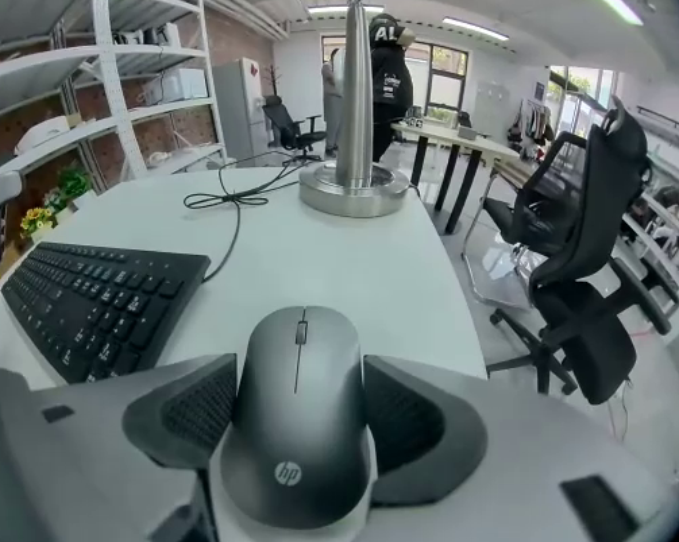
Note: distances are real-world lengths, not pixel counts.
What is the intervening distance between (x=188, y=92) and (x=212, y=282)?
178.4 centimetres

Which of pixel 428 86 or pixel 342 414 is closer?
pixel 342 414

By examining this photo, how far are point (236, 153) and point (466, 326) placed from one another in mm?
2930

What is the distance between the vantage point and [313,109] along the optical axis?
13.301 feet

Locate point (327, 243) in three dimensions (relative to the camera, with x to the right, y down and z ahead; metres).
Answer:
(-0.013, -0.030, 0.219)

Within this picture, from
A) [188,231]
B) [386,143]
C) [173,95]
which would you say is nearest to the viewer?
[188,231]

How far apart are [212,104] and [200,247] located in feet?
6.277

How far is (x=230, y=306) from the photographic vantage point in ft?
0.501

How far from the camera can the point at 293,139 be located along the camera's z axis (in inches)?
90.42

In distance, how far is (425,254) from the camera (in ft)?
0.723

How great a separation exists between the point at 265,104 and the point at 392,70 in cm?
202.2

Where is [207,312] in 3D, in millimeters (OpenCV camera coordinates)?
(-107, 36, 146)

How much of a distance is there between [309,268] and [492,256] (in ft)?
5.707

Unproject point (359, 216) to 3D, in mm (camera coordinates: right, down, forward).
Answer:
(27, -69, 258)

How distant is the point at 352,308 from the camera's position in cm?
16.6

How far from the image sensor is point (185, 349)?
0.121m

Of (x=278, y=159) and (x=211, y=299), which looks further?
(x=278, y=159)

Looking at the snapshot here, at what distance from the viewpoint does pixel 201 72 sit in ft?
3.104

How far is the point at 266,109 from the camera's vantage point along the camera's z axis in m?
2.096

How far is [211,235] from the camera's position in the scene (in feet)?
0.706

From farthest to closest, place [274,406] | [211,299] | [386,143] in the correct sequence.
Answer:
[386,143] → [211,299] → [274,406]

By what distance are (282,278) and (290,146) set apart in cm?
283.7
